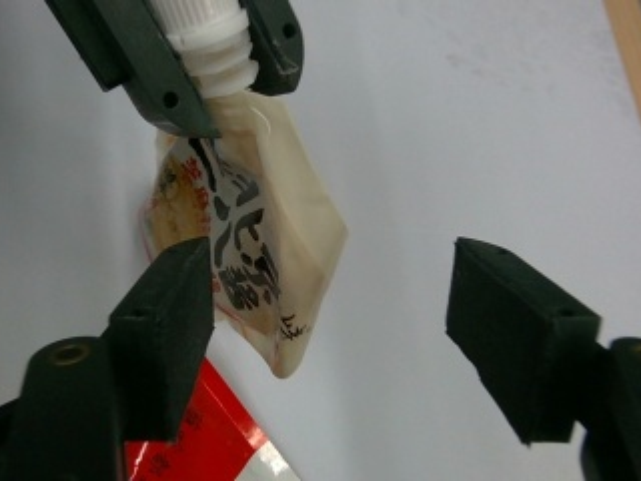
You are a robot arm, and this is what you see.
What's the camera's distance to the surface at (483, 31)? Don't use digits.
thirty-six centimetres
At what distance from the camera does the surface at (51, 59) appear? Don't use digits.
twenty-four centimetres
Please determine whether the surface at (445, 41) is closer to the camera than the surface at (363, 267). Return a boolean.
false
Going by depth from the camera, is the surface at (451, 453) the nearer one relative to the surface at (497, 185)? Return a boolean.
true
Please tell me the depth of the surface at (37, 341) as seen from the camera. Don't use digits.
twenty centimetres
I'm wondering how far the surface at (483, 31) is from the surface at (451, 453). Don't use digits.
thirty-two centimetres
